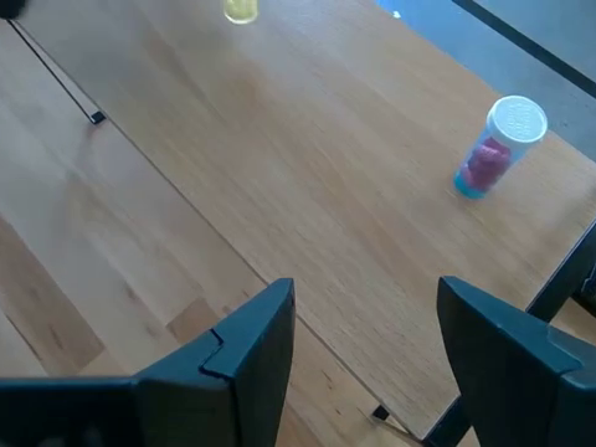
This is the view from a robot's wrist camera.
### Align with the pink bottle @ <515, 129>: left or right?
I'd say right.

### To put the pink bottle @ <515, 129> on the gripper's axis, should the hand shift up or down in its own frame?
Move the gripper up.

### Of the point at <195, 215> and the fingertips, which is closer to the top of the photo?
The point at <195, 215> is closer to the top edge than the fingertips.

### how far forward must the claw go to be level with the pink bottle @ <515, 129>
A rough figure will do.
Approximately 9 cm.

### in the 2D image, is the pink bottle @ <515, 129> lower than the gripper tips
No.

